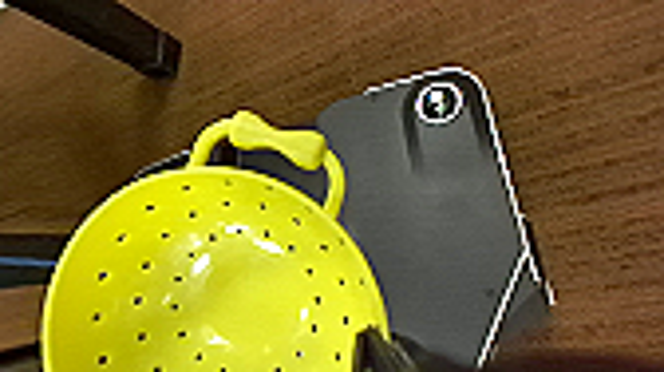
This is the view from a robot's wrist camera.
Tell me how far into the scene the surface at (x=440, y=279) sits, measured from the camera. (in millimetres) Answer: about 401 millimetres
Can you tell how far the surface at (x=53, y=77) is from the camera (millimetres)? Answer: about 1203 millimetres
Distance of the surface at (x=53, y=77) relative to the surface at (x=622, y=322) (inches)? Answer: about 64.3 inches
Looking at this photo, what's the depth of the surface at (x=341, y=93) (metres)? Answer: about 0.764 metres
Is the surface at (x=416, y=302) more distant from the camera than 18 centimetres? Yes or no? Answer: yes
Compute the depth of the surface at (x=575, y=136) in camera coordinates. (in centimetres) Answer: about 59.4 centimetres
